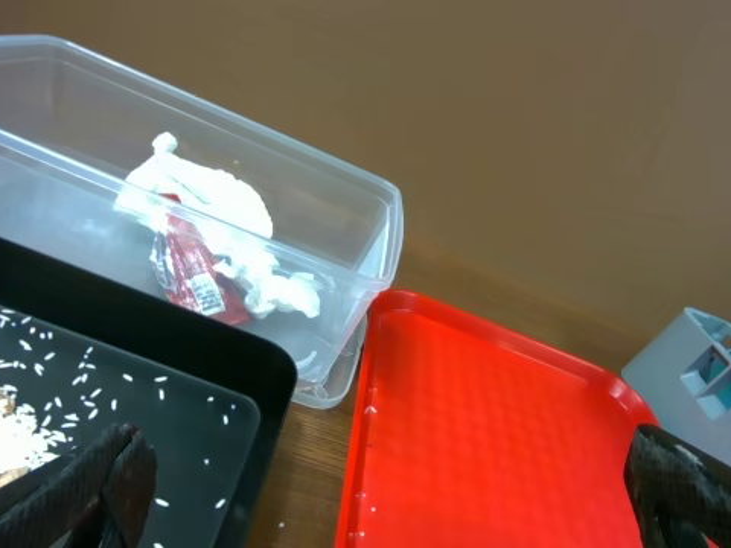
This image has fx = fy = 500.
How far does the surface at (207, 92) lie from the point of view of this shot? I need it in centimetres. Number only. 56.3
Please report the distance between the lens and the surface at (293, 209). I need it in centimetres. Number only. 45.3
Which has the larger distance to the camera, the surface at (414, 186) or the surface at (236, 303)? surface at (414, 186)
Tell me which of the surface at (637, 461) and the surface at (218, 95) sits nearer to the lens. surface at (637, 461)
